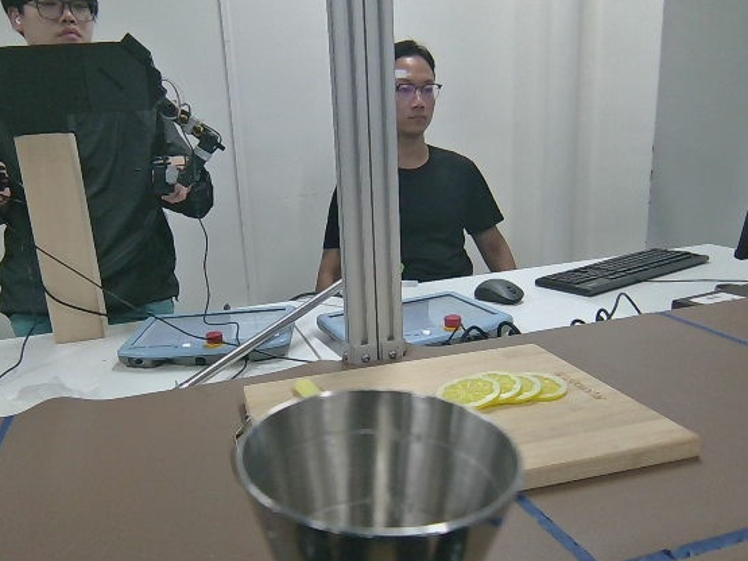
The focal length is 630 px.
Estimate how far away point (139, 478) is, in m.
0.515
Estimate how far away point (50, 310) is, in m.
1.217
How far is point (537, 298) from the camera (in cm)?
130.0
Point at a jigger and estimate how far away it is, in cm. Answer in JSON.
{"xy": [380, 490], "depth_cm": 15.8}
